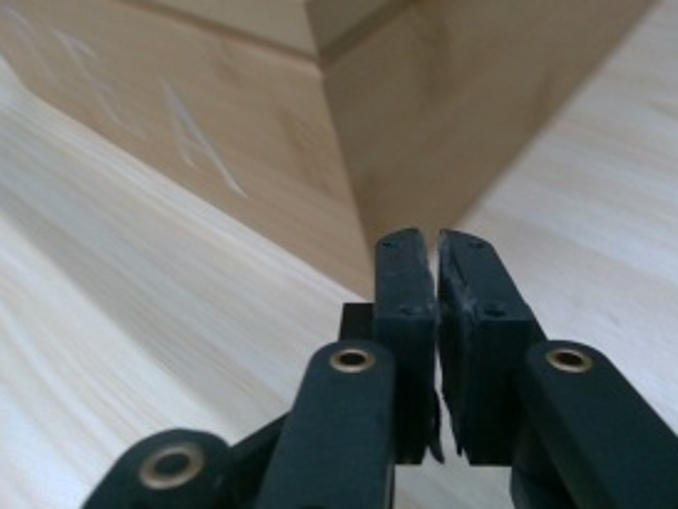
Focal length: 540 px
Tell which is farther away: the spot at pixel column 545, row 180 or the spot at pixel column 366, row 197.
The spot at pixel column 545, row 180.
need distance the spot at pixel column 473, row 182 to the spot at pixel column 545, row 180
2.8 centimetres.
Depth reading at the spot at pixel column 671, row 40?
19.6 centimetres.
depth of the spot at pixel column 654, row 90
18.0 centimetres.
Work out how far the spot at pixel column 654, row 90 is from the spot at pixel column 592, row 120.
2.7 centimetres.
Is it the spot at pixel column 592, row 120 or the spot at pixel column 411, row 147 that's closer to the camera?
The spot at pixel column 411, row 147.
